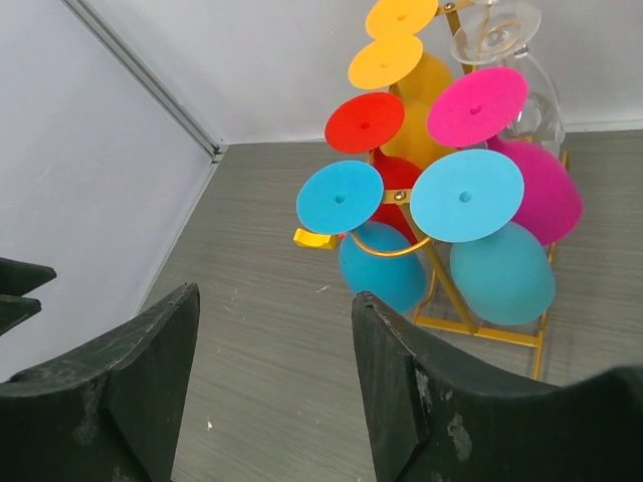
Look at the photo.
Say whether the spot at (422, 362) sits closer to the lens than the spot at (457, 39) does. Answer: yes
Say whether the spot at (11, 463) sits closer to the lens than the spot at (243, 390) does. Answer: yes
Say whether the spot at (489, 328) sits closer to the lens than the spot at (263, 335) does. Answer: yes
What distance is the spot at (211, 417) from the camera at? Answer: 709 millimetres
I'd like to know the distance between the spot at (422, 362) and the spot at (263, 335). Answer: 691 millimetres
